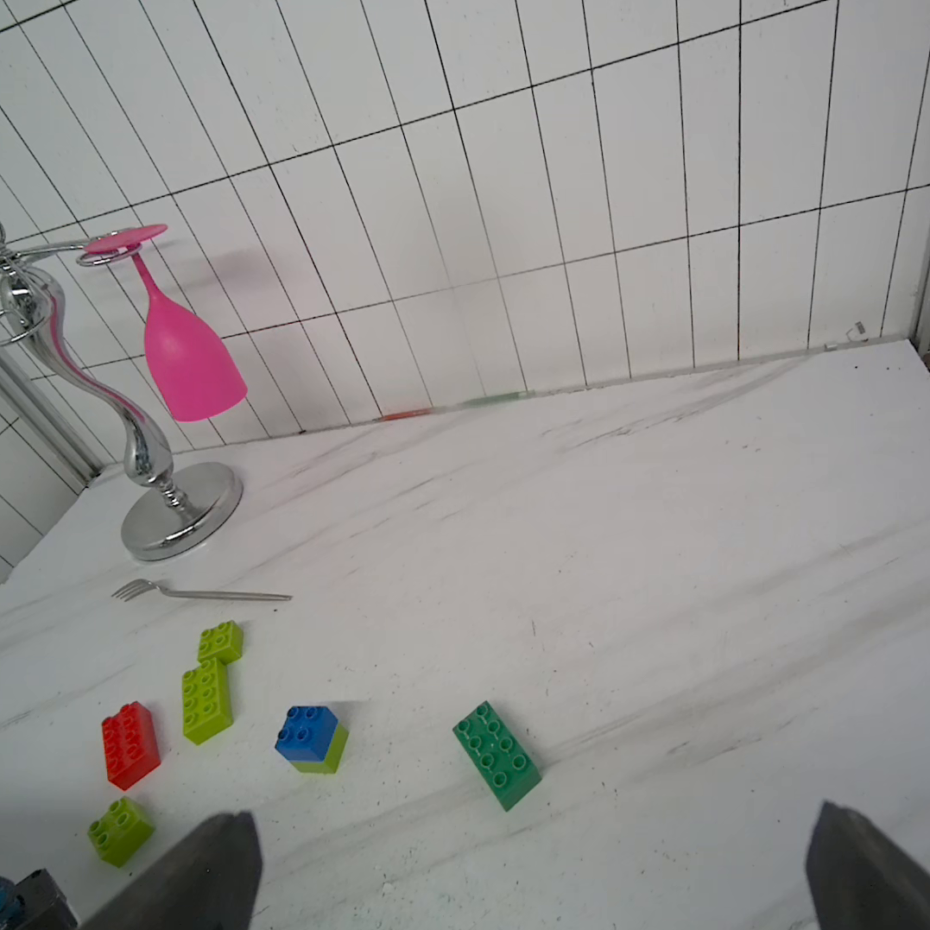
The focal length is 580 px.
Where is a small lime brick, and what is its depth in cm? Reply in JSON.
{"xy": [209, 716], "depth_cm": 48.3}
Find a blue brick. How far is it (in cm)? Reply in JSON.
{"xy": [313, 723], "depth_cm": 43.1}
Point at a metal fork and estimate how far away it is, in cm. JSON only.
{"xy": [140, 586], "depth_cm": 65.1}
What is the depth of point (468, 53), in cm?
52.5
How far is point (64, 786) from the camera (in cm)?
49.0
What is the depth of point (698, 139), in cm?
55.1
